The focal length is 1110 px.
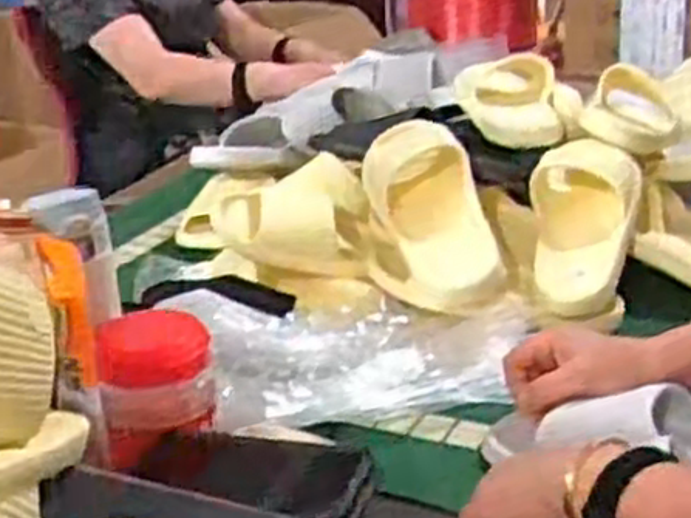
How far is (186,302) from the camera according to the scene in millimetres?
1021

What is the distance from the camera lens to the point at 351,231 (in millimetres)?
1250

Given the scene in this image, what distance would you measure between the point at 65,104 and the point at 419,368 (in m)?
1.43

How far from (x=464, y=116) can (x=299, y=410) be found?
23.45 inches

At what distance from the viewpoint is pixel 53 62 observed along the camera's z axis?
2167 mm

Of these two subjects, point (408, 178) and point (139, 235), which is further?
point (139, 235)

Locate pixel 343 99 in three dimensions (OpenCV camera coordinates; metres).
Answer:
(-0.002, -0.207, 1.439)

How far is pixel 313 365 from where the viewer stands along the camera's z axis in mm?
985

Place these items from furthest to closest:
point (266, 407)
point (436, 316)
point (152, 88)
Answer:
1. point (152, 88)
2. point (436, 316)
3. point (266, 407)

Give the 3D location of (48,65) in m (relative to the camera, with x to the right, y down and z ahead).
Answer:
(-0.583, -0.379, 2.181)

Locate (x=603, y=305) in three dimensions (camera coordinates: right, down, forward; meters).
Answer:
(0.254, 0.046, 1.086)

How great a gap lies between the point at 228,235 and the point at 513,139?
368mm

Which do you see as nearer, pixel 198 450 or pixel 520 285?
pixel 198 450

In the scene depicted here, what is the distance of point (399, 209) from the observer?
1096 mm

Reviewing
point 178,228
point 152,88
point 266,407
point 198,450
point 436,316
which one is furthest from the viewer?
point 152,88

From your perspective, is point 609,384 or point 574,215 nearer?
point 609,384

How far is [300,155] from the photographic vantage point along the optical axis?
1417mm

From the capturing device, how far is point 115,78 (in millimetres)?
2118

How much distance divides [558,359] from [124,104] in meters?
1.41

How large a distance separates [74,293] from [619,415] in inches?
15.81

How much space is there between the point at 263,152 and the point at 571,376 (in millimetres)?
635

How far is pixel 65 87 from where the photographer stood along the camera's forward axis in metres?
2.16

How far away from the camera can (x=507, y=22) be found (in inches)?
98.32
